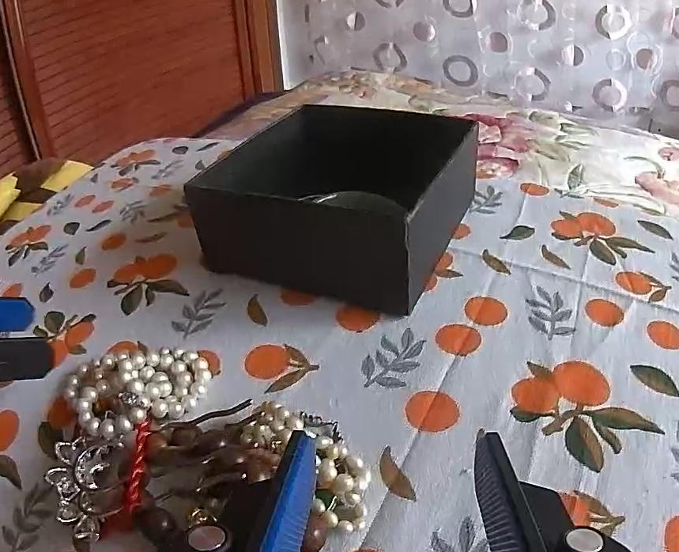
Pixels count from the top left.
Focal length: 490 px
Prompt: Is the point at x=314, y=279 at a shallower depth than the point at x=65, y=49?
Response: yes

Prompt: How far is the point at x=662, y=534 from where the picture was taken? (Unit: centimeters)
Response: 12.7 cm

Prompt: If you measured straight from the point at x=374, y=482 to the point at x=307, y=2 with a ruler, what would you get? (Unit: centimeters)
Response: 235.9 cm

Prompt: Does the camera see the point at x=374, y=482 from a shorter distance than the point at x=307, y=2?
Response: yes

Prompt: How far away from the viewer does the point at x=620, y=396 sit? (Unit: centimeters)
Response: 17.9 cm

Prompt: How far is the point at x=456, y=217 to the point at x=314, y=279? (Unit: centimeters)
Response: 9.3 cm

